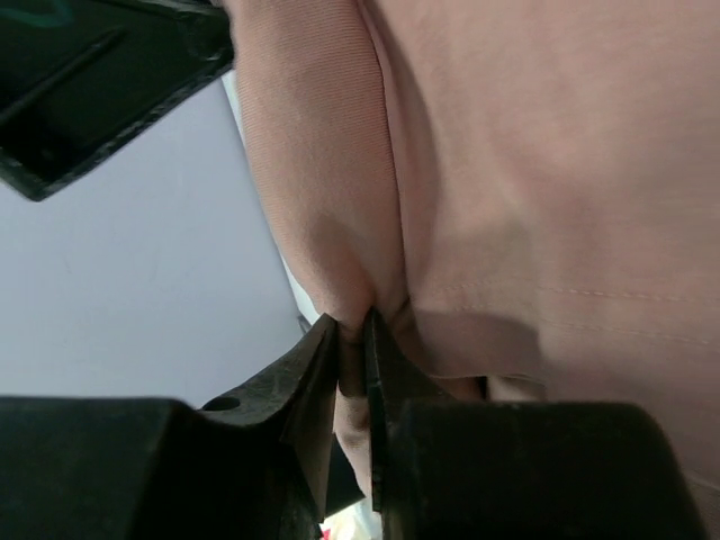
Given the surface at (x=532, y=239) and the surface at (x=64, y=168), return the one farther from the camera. surface at (x=64, y=168)
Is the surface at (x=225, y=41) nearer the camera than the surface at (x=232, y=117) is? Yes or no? yes
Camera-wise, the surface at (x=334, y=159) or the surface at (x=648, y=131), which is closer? surface at (x=648, y=131)
